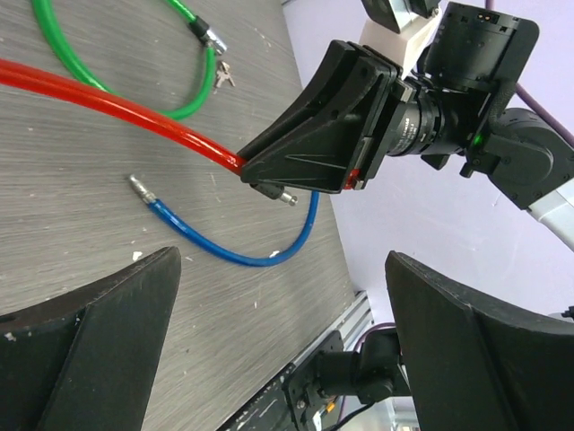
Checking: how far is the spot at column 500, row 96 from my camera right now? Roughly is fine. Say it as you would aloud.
twenty-seven centimetres

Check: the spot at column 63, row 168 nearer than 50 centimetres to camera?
yes

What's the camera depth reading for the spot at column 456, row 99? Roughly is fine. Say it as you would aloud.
twenty-nine centimetres

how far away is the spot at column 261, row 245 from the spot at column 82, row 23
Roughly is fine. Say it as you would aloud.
thirty-three centimetres

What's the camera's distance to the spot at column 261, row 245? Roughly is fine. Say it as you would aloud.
fifty-one centimetres

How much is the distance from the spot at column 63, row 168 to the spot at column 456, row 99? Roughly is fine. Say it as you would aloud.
thirty-three centimetres

